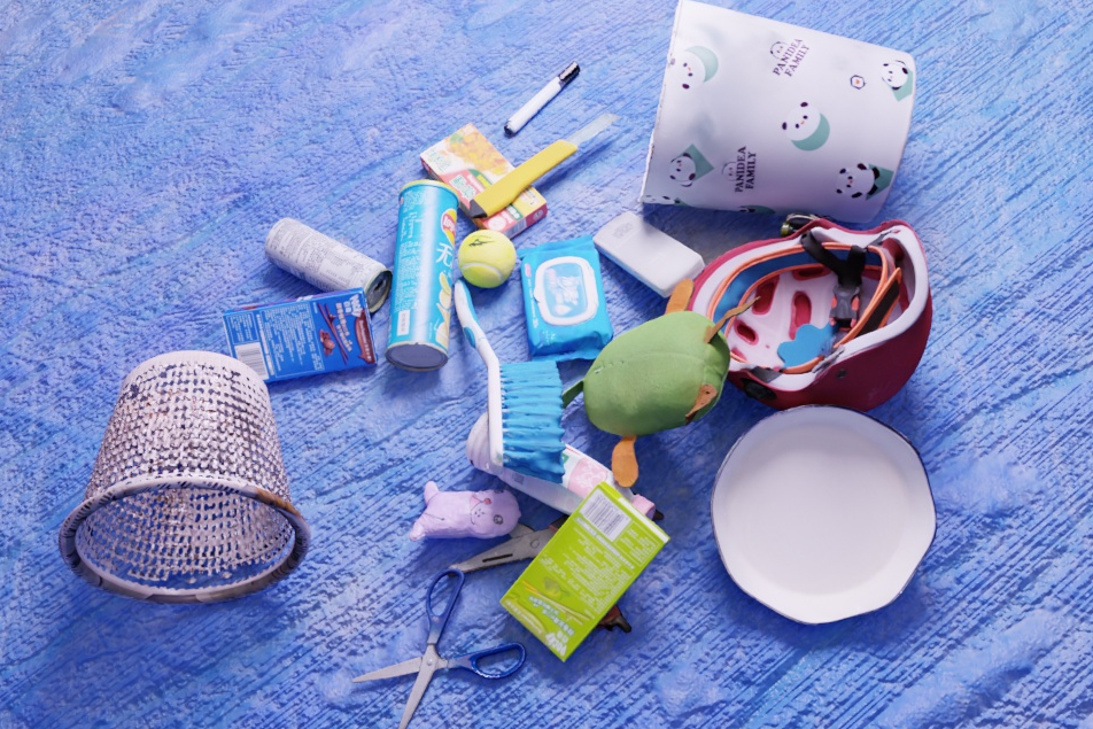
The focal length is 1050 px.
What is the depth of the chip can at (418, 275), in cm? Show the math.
Edges: (433, 180), (414, 370)
Real size across the view ≈ 21.5 cm
Apparent size = √((433 - 414)² + (370 - 180)²) = 191 px
Distance = focal length · real size / apparent size = 1050 · 21.5 / 191 = 118.2 cm
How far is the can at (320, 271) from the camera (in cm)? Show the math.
Edges: (267, 233), (388, 295)
Real size across the view ≈ 15.5 cm
Apparent size = √((388 - 267)² + (295 - 233)²) = 136 px
Distance = focal length · real size / apparent size = 1050 · 15.5 / 136 = 119.7 cm
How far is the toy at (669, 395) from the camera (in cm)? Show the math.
Edges: (753, 301), (618, 485)
Real size across the view ≈ 22.3 cm
Apparent size = √((753 - 618)² + (485 - 301)²) = 228 px
Distance = focal length · real size / apparent size = 1050 · 22.3 / 228 = 102.7 cm
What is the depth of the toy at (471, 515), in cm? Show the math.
Edges: (415, 521), (519, 518)
Real size across the view ≈ 10.6 cm
Apparent size = √((519 - 415)² + (521 - 518)²) = 104 px
Distance = focal length · real size / apparent size = 1050 · 10.6 / 104 = 107.0 cm
